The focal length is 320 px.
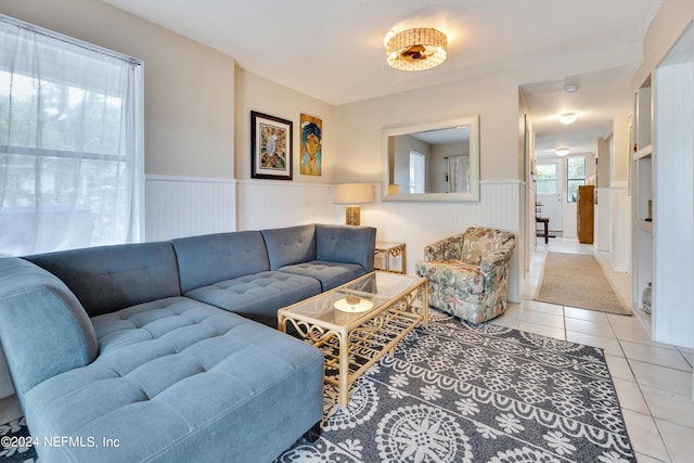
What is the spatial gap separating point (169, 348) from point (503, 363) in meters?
1.92

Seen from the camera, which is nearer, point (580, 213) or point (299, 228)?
point (299, 228)

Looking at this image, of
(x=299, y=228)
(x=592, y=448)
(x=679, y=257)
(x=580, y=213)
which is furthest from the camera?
(x=580, y=213)

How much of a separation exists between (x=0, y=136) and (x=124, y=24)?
1.12 metres

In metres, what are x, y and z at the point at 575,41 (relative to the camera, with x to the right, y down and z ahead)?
(1.94, -1.62, 2.73)

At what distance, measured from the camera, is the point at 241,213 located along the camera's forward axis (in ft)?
10.7

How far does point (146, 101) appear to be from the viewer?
240cm

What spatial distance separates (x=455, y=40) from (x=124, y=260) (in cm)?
299

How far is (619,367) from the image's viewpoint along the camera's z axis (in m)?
2.00

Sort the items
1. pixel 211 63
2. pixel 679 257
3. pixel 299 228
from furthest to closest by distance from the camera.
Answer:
pixel 299 228
pixel 211 63
pixel 679 257

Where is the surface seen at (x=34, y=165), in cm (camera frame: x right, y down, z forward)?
(-182, -38, 186)

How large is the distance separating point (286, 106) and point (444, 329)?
2.92 metres

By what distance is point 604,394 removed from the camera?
1.72m

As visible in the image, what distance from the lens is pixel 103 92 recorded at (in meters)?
2.13

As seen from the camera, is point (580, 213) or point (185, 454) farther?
point (580, 213)

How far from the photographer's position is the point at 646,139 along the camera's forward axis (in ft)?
8.67

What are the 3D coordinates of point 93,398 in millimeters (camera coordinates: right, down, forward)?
(-795, 525, 1006)

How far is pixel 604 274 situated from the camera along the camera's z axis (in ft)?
14.4

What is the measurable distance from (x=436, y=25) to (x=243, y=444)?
2.85 meters

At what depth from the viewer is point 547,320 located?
281 centimetres

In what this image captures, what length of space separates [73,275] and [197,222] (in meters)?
1.05

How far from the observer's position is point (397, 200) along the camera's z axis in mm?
3992
